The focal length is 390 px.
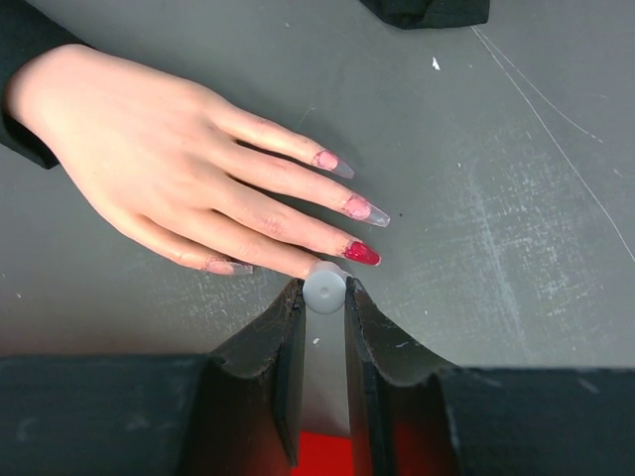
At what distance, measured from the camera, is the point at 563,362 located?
0.209 m

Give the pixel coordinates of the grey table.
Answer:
(516, 198)

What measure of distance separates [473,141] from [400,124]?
0.038m

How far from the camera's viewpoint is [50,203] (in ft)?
0.736

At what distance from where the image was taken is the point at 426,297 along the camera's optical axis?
8.32 inches

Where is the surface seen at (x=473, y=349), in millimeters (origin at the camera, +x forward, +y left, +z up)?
(213, -83, -61)

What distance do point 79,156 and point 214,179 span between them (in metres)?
0.065

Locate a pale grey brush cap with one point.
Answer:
(324, 284)

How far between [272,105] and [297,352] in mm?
157

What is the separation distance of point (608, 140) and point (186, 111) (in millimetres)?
205

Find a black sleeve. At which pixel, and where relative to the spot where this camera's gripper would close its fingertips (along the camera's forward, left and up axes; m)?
(25,139), offset (0.042, 0.149, 0.069)

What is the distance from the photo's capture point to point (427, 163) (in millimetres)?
201

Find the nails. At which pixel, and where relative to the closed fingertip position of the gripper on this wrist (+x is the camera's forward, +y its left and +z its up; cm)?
[359, 253], offset (5.1, -1.8, 1.2)

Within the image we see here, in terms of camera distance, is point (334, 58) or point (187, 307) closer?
point (334, 58)

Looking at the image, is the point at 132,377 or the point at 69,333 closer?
the point at 132,377

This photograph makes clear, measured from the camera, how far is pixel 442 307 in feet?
0.693

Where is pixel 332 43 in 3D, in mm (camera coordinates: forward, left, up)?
(197, -5, 100)

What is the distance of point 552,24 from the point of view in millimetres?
186

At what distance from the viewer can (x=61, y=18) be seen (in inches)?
8.18

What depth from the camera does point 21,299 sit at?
236 millimetres

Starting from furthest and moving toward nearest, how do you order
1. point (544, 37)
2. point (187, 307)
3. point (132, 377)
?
1. point (187, 307)
2. point (544, 37)
3. point (132, 377)
